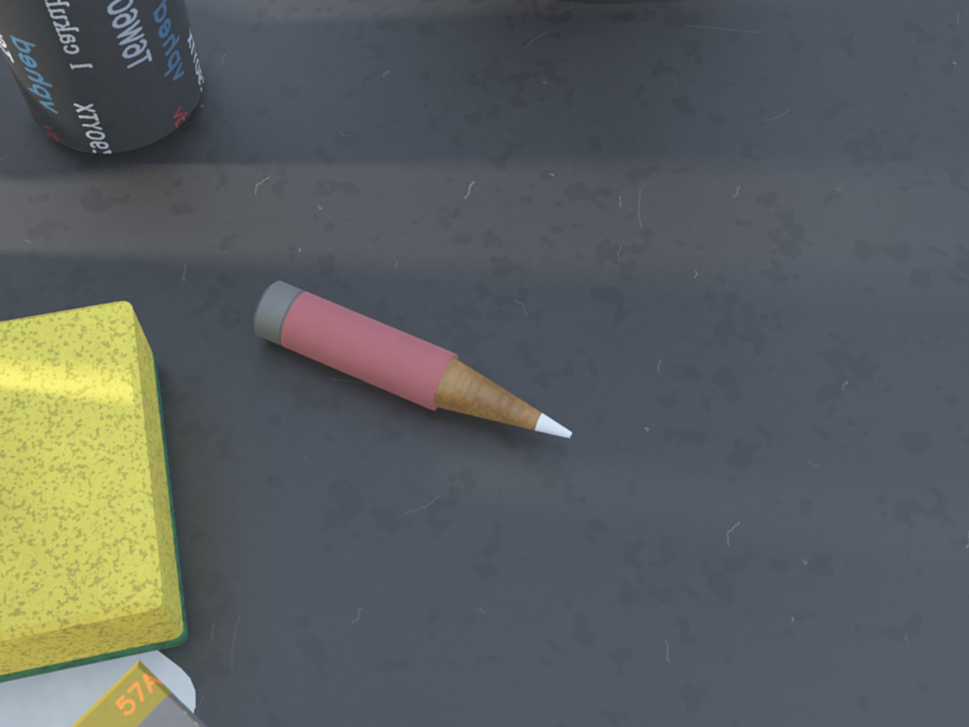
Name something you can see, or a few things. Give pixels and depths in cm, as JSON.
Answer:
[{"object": "marker", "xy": [388, 358], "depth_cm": 36.7}]

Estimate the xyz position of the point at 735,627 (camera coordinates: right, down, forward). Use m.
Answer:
(0.071, 0.075, 0.350)

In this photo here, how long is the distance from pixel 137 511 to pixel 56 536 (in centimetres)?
2.1

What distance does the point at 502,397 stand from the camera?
1.202 feet

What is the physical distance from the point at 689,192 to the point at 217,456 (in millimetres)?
181

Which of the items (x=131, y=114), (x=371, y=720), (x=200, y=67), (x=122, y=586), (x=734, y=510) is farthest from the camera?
(x=200, y=67)

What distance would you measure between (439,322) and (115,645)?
13.8 centimetres

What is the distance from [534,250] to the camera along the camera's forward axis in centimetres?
40.8

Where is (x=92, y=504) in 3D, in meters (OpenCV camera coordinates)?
(-0.103, 0.037, 0.322)

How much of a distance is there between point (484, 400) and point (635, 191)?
0.102 m

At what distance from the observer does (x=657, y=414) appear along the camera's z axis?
1.250ft

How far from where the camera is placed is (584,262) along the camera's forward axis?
1.332ft

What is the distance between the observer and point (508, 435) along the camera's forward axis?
37.6 centimetres

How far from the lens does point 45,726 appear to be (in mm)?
332

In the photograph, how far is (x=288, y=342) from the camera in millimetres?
376

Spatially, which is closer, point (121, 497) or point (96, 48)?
point (121, 497)

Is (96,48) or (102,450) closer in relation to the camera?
(102,450)

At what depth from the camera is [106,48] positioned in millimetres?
373
